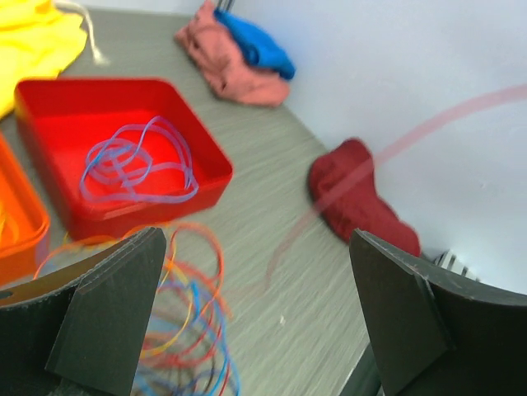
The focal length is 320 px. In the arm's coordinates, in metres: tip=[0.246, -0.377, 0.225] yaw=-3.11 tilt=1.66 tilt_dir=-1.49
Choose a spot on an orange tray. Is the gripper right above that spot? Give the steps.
Orange tray: pixel (25, 220)
Where the gripper would land: (155, 371)
Error right in the image ≈ -0.148 m
Error up in the image ≈ 0.106 m
Image right, in the arm's axes = (cos(yaw), sin(yaw)) = (cos(-3.11), sin(-3.11)) = (-1.000, -0.032)
Image up, in the arm's axes = (-sin(yaw), cos(yaw)) = (0.032, -1.000)
Move = error right * image right + error up * image up = -0.148 * (-1.000, -0.032) + 0.106 * (0.032, -1.000) = (0.151, -0.101) m
Goal = tip + move = (0.246, -0.377) + (0.151, -0.101) = (0.397, -0.478) m
Distance to move = sqrt(0.151^2 + (-0.101)^2) = 0.182 m
Lined up (within 0.02 m)? 0.182 >= 0.02, so no
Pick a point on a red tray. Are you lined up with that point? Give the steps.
Red tray: pixel (64, 115)
Where the gripper would land: (155, 371)
Error right in the image ≈ -0.176 m
Error up in the image ≈ 0.259 m
Image right, in the arm's axes = (cos(yaw), sin(yaw)) = (cos(-3.11), sin(-3.11)) = (-1.000, -0.032)
Image up, in the arm's axes = (-sin(yaw), cos(yaw)) = (0.032, -1.000)
Move = error right * image right + error up * image up = -0.176 * (-1.000, -0.032) + 0.259 * (0.032, -1.000) = (0.184, -0.253) m
Goal = tip + move = (0.246, -0.377) + (0.184, -0.253) = (0.430, -0.630) m
Distance to move = sqrt(0.184^2 + (-0.253)^2) = 0.313 m
Lined up (within 0.02 m)? 0.313 >= 0.02, so no
